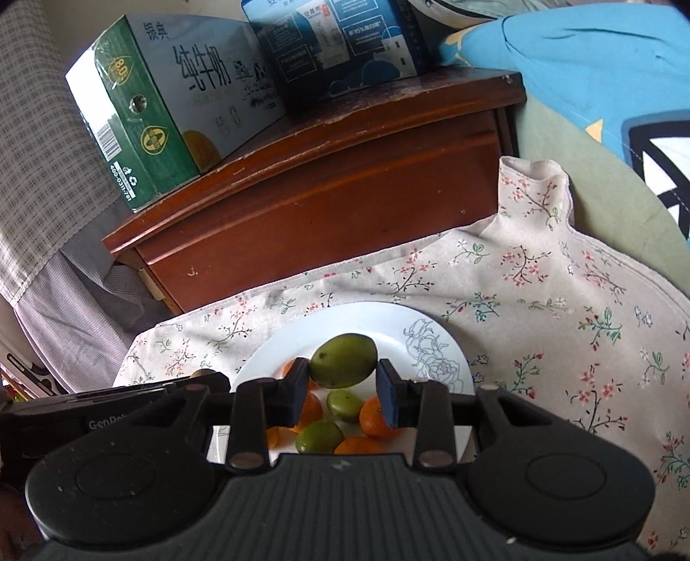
Q1. At which pixel can you see an oval green fruit, and how far away, in cm?
A1. (344, 360), 14.1cm

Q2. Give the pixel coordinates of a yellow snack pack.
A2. Can't see any yellow snack pack.

